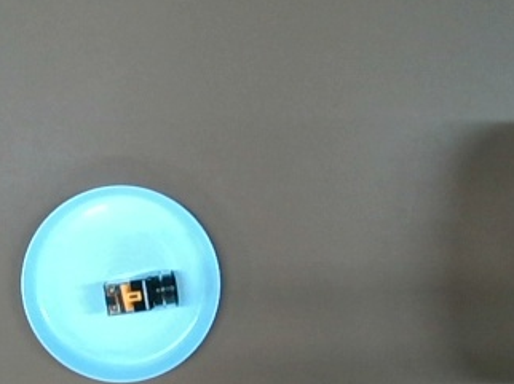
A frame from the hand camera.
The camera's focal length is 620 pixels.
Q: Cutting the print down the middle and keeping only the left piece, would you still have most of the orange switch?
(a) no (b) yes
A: b
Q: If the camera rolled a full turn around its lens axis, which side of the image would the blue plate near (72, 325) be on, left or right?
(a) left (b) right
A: a
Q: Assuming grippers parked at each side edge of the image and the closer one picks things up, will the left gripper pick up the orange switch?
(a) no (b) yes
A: b
